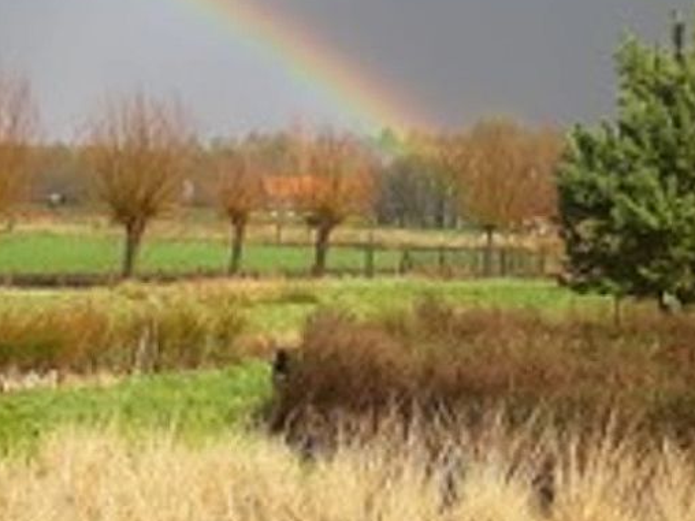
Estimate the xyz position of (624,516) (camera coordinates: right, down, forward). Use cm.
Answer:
(148, 137, 899)

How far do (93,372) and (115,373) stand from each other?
308 millimetres

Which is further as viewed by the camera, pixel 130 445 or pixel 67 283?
pixel 67 283

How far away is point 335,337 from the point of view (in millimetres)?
14848

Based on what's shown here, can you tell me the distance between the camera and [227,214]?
254ft

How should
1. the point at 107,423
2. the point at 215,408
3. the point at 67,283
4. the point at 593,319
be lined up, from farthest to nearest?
1. the point at 67,283
2. the point at 593,319
3. the point at 215,408
4. the point at 107,423

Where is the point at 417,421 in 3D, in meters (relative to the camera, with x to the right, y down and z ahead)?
(0.49, 1.12, 11.60)

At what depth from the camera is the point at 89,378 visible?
21.8 m

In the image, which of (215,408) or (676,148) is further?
(676,148)

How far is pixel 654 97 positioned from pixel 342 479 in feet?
65.6

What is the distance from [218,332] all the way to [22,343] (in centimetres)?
410

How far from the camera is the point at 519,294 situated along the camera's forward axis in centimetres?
5121

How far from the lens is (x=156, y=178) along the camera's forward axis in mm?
64641

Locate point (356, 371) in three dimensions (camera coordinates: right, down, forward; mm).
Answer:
(72, 905, 13649)

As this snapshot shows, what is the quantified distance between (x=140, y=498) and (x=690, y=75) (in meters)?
20.8

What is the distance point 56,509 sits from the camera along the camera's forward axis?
9.10 m

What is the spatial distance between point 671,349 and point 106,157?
50046 millimetres

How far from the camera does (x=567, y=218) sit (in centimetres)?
2891

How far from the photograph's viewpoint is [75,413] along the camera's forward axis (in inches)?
615

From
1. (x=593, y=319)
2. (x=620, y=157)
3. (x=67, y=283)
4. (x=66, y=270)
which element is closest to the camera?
(x=593, y=319)

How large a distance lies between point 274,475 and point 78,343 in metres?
13.8

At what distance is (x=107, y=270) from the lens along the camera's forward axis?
6504 centimetres
